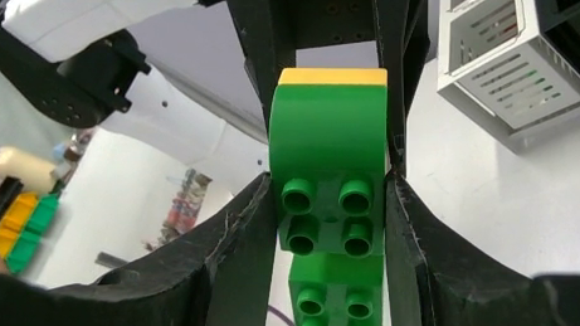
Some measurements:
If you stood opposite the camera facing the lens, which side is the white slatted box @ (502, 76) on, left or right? left
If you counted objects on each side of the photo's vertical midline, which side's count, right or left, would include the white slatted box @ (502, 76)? right
